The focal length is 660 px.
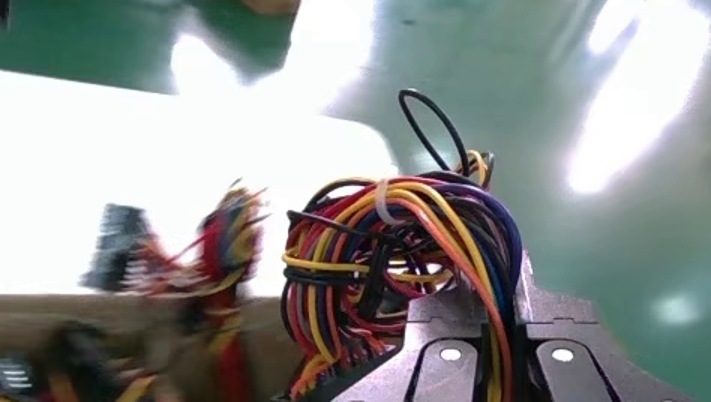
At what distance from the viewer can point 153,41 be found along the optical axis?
7.712 feet

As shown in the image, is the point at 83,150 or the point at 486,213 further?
the point at 83,150

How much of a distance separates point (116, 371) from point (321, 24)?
2.61 meters

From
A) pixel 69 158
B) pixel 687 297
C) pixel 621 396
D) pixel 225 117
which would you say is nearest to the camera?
pixel 621 396

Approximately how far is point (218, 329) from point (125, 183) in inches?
18.57

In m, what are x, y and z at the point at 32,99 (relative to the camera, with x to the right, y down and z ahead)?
(-0.381, -0.117, 0.857)

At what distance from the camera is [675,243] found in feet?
7.49

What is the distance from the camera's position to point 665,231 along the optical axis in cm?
232.7

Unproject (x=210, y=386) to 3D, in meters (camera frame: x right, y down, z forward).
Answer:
(-0.079, 0.104, 0.370)

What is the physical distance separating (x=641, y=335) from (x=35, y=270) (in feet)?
5.55

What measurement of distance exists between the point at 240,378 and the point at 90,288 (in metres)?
0.09

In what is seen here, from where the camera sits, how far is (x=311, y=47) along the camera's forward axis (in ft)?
8.62

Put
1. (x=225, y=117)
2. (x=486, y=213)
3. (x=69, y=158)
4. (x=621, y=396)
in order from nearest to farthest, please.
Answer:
(x=621, y=396), (x=486, y=213), (x=69, y=158), (x=225, y=117)

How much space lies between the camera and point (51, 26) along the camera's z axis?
225.0 centimetres

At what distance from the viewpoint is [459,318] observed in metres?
0.13

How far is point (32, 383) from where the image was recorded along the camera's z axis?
325 millimetres

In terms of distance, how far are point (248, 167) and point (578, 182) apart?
72.68 inches

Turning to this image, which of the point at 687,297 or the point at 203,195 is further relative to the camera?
the point at 687,297

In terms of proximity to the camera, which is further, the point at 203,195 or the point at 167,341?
the point at 203,195

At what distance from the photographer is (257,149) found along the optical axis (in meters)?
0.90

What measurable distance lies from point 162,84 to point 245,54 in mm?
383

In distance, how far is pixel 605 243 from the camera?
7.086 feet

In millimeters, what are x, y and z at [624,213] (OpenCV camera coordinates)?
(1007, 45, 2344)
